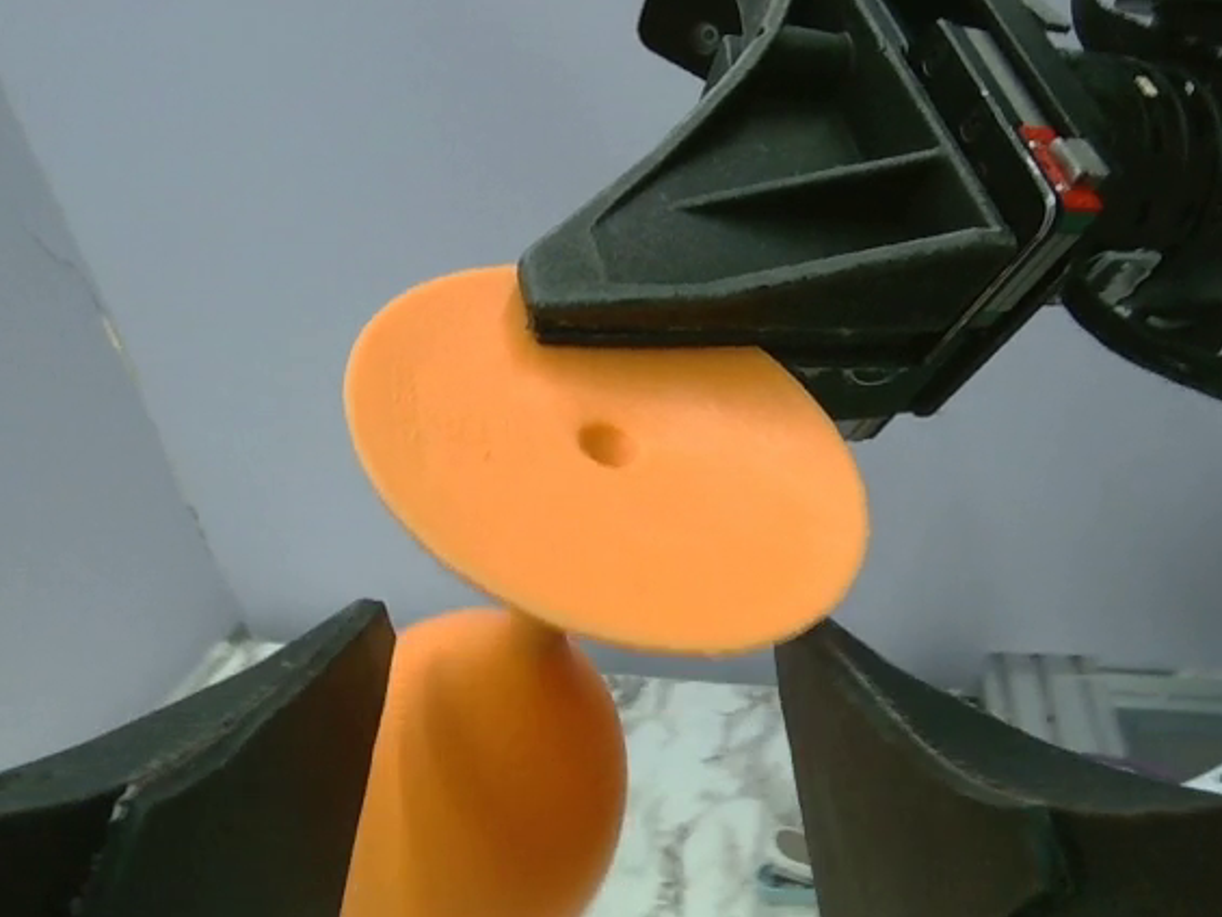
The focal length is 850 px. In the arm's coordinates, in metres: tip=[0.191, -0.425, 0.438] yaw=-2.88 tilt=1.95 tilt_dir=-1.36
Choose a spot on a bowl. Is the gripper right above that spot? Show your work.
Bowl: pixel (485, 816)
Where the gripper would land: (583, 619)
Offset right in the image ≈ -0.020 m
Offset up in the image ≈ -0.020 m
Image right, in the arm's axes = (cos(yaw), sin(yaw)) = (cos(-2.88), sin(-2.88)) = (-0.966, -0.259)
Image up, in the arm's axes = (-sin(yaw), cos(yaw)) = (0.259, -0.966)
Move = offset right × image right + offset up × image up = -0.020 × (-0.966, -0.259) + (-0.020) × (0.259, -0.966) = (0.014, 0.025) m
Goal = tip + move = (0.191, -0.425) + (0.014, 0.025) = (0.205, -0.400) m
Distance to move = √(0.014² + 0.025²) = 0.029 m
Lined up (within 0.02 m)? 0.029 ≥ 0.02, so no
